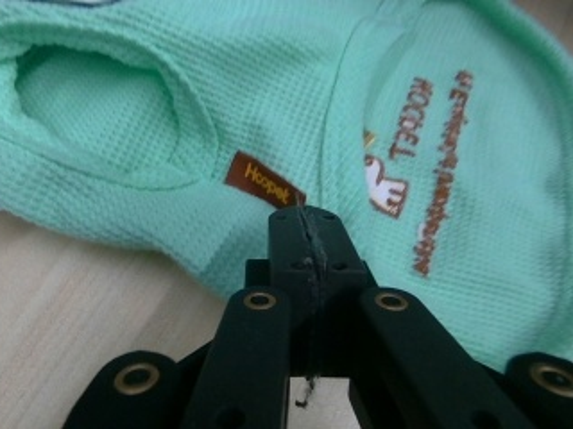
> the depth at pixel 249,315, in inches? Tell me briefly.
Looking through the camera, pixel 249,315 is about 2.6 in away.
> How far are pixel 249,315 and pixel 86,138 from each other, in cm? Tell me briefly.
The straight-line distance between pixel 249,315 and pixel 86,138 is 9.8 cm.
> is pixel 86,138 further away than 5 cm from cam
yes
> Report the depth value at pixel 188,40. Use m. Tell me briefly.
The distance from the camera to pixel 188,40 is 0.127 m.
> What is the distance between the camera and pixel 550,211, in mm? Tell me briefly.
Looking through the camera, pixel 550,211 is about 160 mm away.
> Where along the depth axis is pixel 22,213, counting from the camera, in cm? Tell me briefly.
Pixel 22,213 sits 11.6 cm from the camera.
